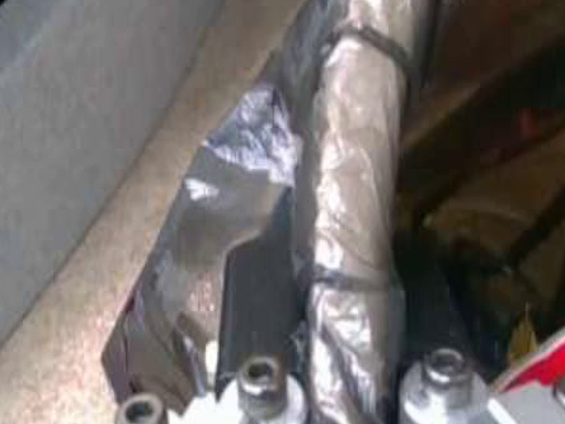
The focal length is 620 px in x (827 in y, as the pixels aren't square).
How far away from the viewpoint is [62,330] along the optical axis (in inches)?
22.71

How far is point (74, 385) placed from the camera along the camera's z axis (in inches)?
21.71

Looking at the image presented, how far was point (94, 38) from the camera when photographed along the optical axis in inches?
21.81

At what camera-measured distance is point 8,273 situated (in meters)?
0.559

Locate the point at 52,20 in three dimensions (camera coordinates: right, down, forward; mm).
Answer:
(-189, -118, 510)

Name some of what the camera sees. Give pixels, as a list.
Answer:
- bin (349,161)

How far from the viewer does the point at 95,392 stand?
551 millimetres

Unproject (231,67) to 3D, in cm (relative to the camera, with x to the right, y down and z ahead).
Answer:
(-5.6, -11.9, 68.6)

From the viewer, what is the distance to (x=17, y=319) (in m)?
0.589

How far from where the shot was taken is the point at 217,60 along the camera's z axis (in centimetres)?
69.1

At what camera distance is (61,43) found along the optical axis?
524mm
